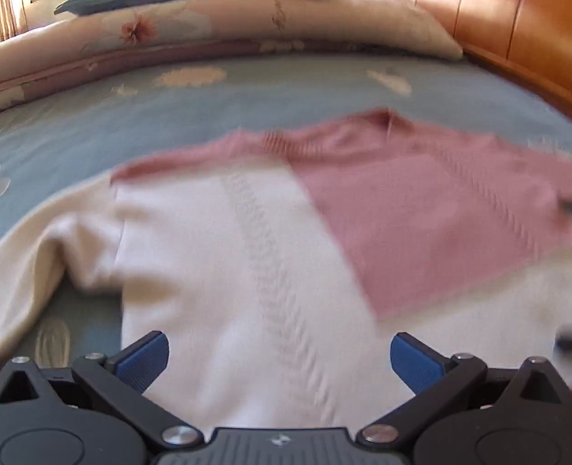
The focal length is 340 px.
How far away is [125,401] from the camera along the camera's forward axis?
0.066m

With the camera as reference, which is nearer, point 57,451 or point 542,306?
point 57,451

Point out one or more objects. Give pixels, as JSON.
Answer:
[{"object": "headboard", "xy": [549, 24]}]

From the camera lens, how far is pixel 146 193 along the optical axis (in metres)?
0.292

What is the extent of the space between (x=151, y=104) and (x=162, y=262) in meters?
0.374

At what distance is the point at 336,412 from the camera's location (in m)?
0.157

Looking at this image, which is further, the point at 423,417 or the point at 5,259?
the point at 5,259

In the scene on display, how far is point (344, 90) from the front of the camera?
0.547 m

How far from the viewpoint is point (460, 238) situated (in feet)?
0.849

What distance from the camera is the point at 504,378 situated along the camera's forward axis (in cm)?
7.6

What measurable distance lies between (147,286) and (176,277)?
0.84 inches

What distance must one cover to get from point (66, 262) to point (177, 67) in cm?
62.5

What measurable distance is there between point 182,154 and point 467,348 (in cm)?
31.5

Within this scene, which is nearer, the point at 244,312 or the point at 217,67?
the point at 244,312

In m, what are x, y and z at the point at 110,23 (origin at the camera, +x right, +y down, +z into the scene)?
(-0.396, -0.488, 0.596)

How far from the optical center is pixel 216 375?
0.171m

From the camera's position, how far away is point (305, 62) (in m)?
0.711

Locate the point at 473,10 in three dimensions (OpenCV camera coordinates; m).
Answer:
(0.641, -0.775, 0.855)
